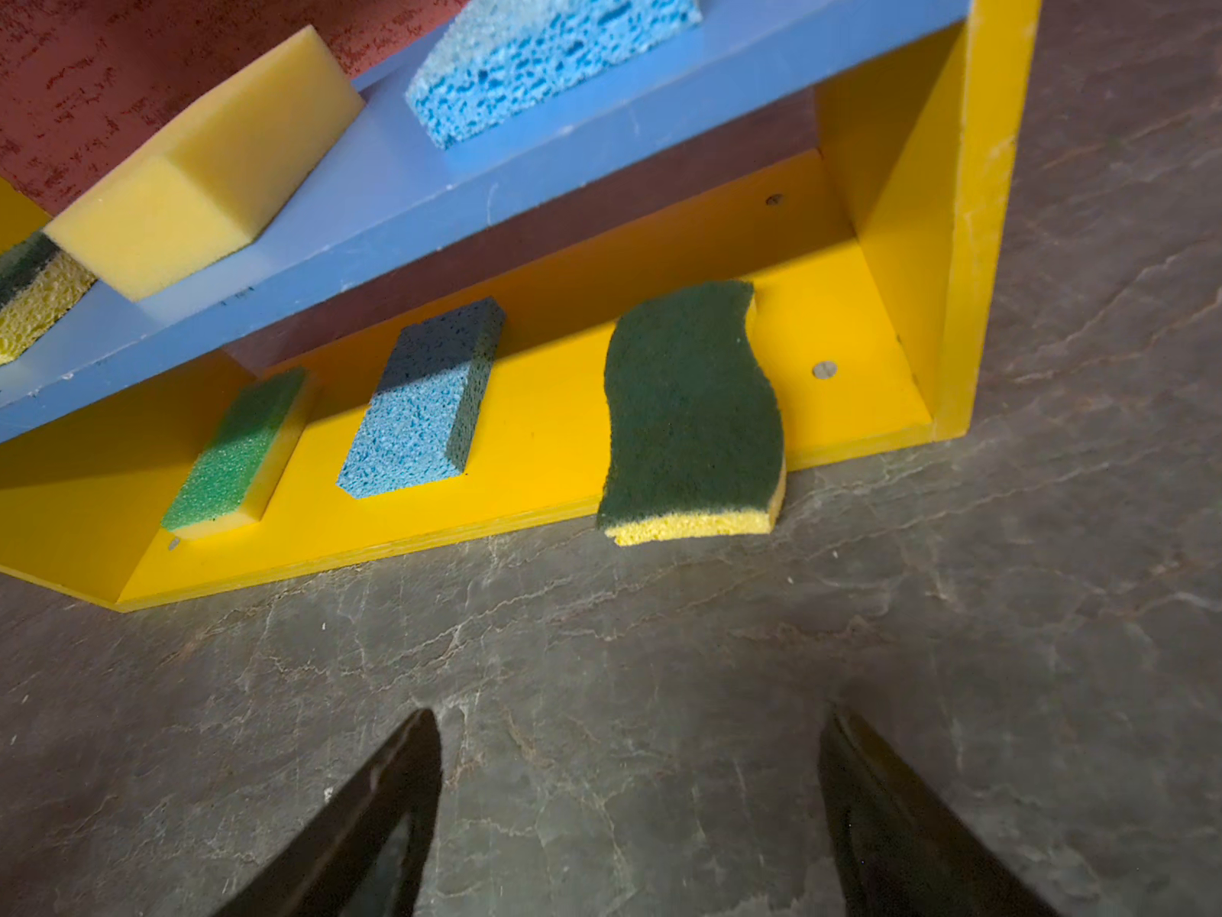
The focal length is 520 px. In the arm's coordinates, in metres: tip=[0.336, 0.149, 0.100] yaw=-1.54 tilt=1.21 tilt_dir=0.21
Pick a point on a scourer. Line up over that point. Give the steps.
Scourer: at (695, 479)
Going straight down, the gripper lands at: (737, 807)
Gap right in the picture ≈ 0.008 m, after correcting for the viewing angle (in raw pixels, the point is left of the landing spot)
Gap up in the picture ≈ 0.090 m
Picture right, in the arm's axes = (cos(yaw), sin(yaw)) = (cos(-1.54), sin(-1.54)) = (0.031, -1.000)
Picture up, in the arm's axes = (-sin(yaw), cos(yaw)) = (1.000, 0.031)
Move = gap right × picture right + gap up × picture up = 0.008 × (0.031, -1.000) + 0.090 × (1.000, 0.031) = (0.090, -0.005) m
Goal = tip + move = (0.336, 0.149) + (0.090, -0.005) = (0.426, 0.144) m
Length of the move = √(0.090² + (-0.005)²) = 0.090 m
Lined up to begin with (within 0.02 m)? 0.090 ≥ 0.02, so no
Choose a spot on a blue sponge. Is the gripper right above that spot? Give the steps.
Blue sponge: at (517, 49)
Going straight down, the gripper lands at: (737, 807)
Gap right in the picture ≈ 0.008 m, after correcting for the viewing angle (in raw pixels, the point is left of the landing spot)
Gap up in the picture ≈ 0.123 m
Picture right, in the arm's axes = (cos(yaw), sin(yaw)) = (cos(-1.54), sin(-1.54)) = (0.031, -1.000)
Picture up, in the arm's axes = (-sin(yaw), cos(yaw)) = (1.000, 0.031)
Move = gap right × picture right + gap up × picture up = 0.008 × (0.031, -1.000) + 0.123 × (1.000, 0.031) = (0.123, -0.004) m
Goal = tip + move = (0.336, 0.149) + (0.123, -0.004) = (0.459, 0.145) m
Length of the move = √(0.123² + (-0.004)²) = 0.123 m
Lined up (within 0.02 m)? 0.123 ≥ 0.02, so no
